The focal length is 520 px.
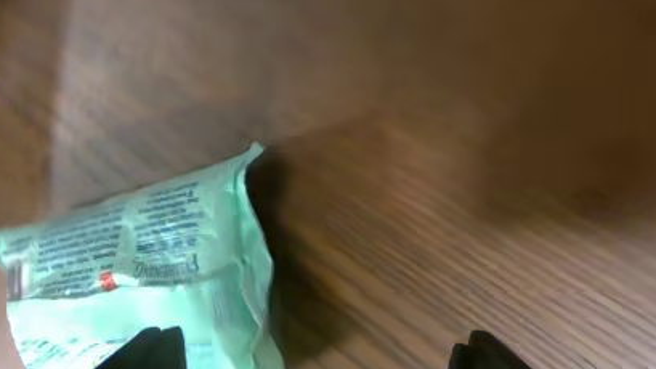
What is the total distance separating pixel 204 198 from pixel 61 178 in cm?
9.0

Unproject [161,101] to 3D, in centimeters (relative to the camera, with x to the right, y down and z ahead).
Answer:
(-5.1, -2.5, 15.6)

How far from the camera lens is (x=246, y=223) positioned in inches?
5.15

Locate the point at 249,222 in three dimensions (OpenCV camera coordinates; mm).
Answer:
(-20, 9, 131)

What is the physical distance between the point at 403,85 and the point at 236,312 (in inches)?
2.61

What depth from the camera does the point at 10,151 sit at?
8.04 inches

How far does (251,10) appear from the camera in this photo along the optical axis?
0.436 feet

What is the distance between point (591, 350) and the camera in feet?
0.369

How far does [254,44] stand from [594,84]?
0.263ft

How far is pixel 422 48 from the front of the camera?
0.114 metres

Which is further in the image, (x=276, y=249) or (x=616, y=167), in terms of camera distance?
(x=276, y=249)

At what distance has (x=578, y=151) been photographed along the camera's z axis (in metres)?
0.104

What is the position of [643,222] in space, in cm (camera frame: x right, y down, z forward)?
(6.0, 0.7, 10.2)

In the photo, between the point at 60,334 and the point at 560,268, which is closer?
the point at 560,268

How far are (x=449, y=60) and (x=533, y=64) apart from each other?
0.017 metres

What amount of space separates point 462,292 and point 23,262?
128mm

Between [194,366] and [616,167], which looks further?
[194,366]

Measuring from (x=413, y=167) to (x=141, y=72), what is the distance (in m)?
0.090

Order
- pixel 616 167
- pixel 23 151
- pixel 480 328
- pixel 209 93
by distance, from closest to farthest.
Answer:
pixel 616 167 → pixel 480 328 → pixel 209 93 → pixel 23 151

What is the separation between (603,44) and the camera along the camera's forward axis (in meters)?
0.097

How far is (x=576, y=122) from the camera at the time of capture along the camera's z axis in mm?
103

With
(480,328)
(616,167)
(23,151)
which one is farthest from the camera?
(23,151)

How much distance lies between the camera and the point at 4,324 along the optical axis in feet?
0.796
